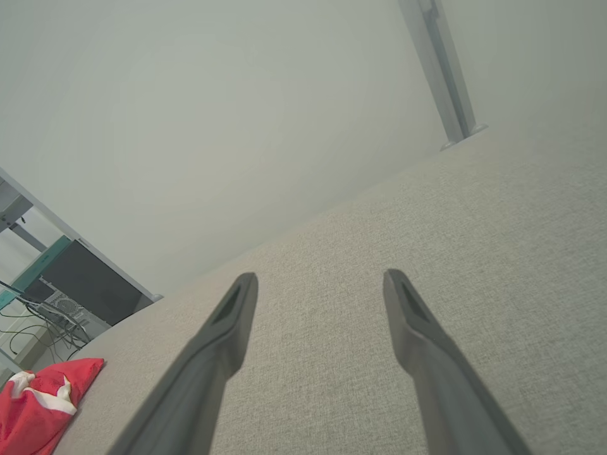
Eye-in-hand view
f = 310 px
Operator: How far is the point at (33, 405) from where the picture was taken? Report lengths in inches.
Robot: The distance from the camera to the point at (33, 405) comes out to 14.9 inches.
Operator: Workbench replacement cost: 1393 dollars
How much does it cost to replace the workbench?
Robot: 1393 dollars
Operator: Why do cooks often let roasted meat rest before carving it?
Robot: Resting helps the meat hold on to its juices, so less liquid runs out when it is cut.
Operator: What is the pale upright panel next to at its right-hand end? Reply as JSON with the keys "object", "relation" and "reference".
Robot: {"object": "pale upright panel", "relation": "next to", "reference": "metal post"}
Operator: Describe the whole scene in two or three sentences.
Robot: A wide, speckled grey surface fills the lower part of a tilted view, with a plain pale panel rising behind it and a metal post at the upper right. Two dark gripper fingers reach in from the bottom edge. At the far left there is a crumpled piece of red and white fabric, with a dark box-like object and loose cables beyond it.
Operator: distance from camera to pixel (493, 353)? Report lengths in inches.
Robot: Pixel (493, 353) has a depth from the camera of 7.3 inches.
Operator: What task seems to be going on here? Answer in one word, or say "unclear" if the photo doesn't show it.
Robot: Unclear
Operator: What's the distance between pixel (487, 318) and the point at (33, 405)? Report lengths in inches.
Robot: The 3D distance between pixel (487, 318) and the point at (33, 405) comes to 20.9 inches.
